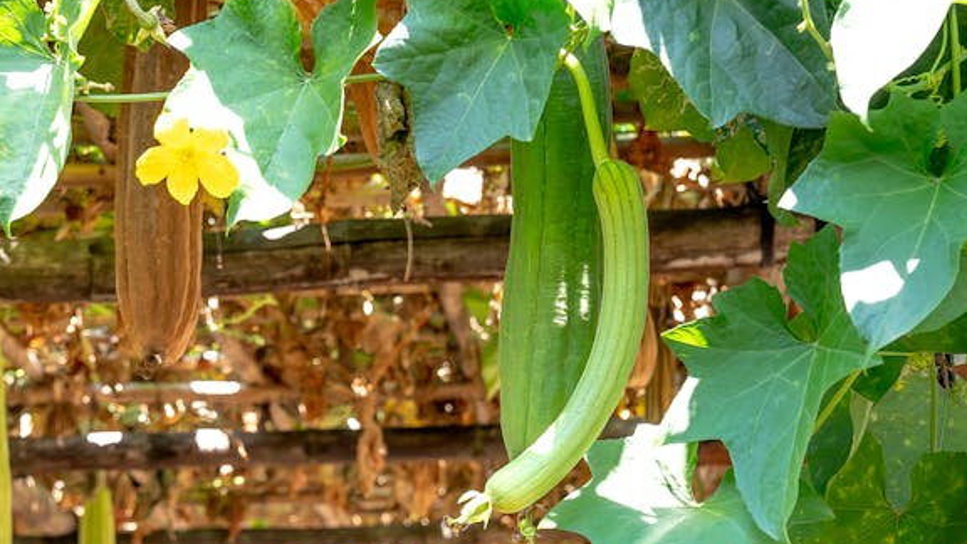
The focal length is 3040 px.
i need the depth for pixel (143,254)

around 2.80 metres

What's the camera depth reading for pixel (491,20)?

around 1.93 metres

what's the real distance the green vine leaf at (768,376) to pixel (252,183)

around 0.34 metres

